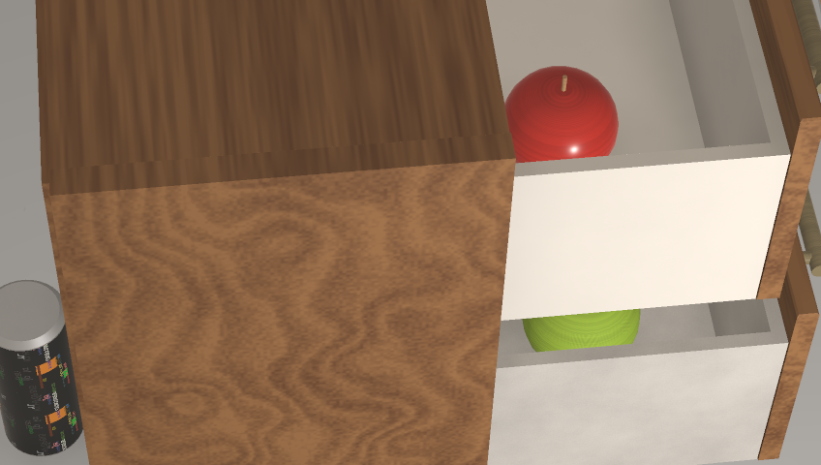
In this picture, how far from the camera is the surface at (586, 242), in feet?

3.8

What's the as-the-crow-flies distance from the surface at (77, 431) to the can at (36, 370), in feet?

0.3

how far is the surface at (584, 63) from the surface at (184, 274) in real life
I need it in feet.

1.0

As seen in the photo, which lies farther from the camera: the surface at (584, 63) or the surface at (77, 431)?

surface at (77, 431)

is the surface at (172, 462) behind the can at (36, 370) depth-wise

No.

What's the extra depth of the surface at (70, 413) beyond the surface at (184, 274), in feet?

1.4

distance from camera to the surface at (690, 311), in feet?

4.6

